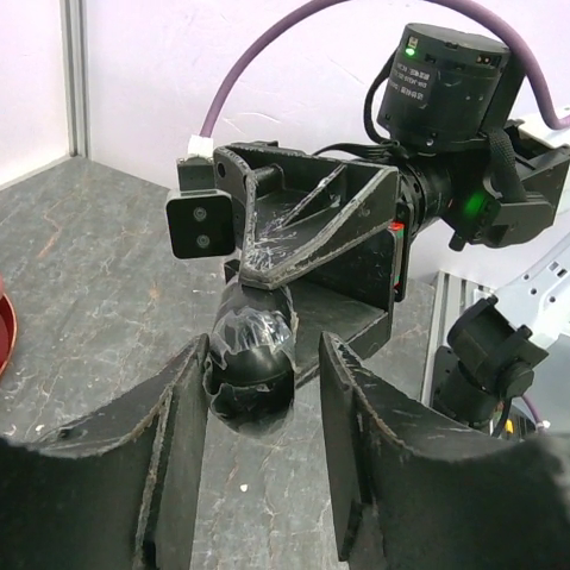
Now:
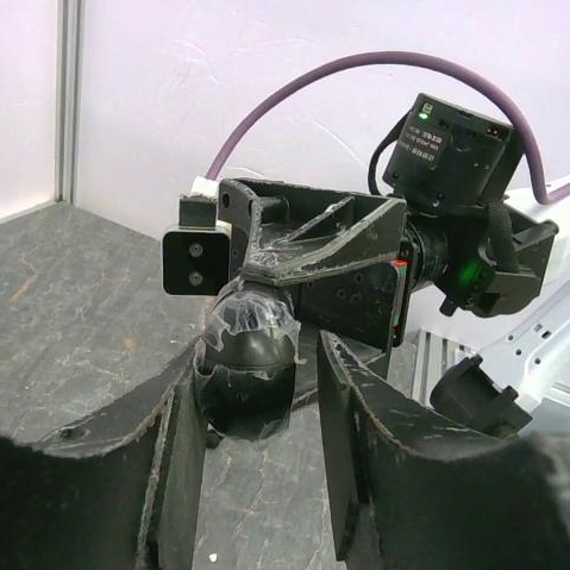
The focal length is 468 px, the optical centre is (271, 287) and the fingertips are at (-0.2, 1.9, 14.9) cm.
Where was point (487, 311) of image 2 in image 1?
[497, 242]
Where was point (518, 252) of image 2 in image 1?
[527, 181]
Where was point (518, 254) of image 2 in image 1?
[526, 182]
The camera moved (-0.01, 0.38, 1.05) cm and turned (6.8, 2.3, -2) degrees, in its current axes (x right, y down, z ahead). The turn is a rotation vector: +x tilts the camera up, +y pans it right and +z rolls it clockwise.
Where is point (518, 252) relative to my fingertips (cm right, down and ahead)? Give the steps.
In image 1: (527, 181)
Lens distortion: too large to triangulate
Depth by eye ≈ 29.4 cm
Right of the camera ≈ 15.7 cm
Down from the camera ≈ -2.2 cm
From the fingertips = (right, down, depth) - fingertips = (15.7, -2.2, 29.4) - (-0.2, 1.9, 14.9) = (15.9, -4.1, 14.5) cm
Would the fingertips close on that exact spot? no
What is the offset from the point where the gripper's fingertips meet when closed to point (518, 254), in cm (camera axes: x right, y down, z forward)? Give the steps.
In image 1: (526, 182)
Lens distortion: too large to triangulate
Depth by eye ≈ 29.5 cm
Right of the camera ≈ 15.8 cm
Down from the camera ≈ -2.1 cm
From the fingertips = (right, down, depth) - fingertips = (15.8, -2.1, 29.5) - (-0.2, 1.9, 14.9) = (16.0, -4.0, 14.6) cm
Would the fingertips close on that exact spot? no
